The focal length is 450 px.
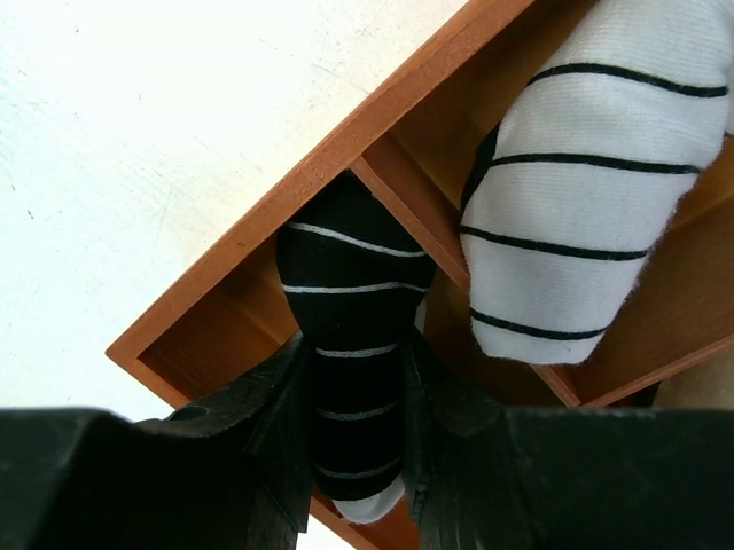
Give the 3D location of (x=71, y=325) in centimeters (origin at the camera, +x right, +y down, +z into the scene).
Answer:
(-12.5, 2.2, 18.4)

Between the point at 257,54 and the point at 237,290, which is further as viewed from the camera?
the point at 237,290

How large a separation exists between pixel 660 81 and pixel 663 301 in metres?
0.064

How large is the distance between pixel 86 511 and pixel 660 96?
94 mm

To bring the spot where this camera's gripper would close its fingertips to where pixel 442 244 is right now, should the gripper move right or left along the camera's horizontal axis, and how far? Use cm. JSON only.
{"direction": "right", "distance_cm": 1.9}

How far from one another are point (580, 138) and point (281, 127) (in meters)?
0.086

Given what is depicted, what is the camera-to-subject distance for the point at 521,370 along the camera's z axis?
6.30 inches

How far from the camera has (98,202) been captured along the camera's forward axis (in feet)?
0.508

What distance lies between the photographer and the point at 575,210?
8.4cm

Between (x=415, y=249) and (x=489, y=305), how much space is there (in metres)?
0.030

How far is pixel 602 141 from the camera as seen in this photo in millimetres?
80

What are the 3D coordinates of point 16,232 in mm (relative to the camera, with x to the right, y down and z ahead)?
(-133, -15, 165)

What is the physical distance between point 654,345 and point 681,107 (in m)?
0.059

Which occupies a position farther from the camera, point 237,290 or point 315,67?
point 237,290

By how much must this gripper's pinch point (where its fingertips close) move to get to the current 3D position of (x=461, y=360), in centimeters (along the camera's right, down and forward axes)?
(3.6, 1.3, 1.5)

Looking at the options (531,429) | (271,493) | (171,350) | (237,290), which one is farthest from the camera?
(237,290)

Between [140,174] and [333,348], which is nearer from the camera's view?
[333,348]

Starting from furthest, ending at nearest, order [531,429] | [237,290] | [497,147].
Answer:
[237,290]
[497,147]
[531,429]

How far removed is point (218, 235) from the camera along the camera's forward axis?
0.155 metres

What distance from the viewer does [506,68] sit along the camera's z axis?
11.7cm

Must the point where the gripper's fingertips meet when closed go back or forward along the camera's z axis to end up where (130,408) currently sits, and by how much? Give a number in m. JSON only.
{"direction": "forward", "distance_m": 0.055}

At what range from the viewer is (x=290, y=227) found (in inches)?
4.49

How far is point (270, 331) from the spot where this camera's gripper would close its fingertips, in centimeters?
3.8

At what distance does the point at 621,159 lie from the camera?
7.9 centimetres

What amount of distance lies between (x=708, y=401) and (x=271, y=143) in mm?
139

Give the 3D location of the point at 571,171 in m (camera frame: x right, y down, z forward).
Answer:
(0.037, -0.019, 0.084)

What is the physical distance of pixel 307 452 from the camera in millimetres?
111
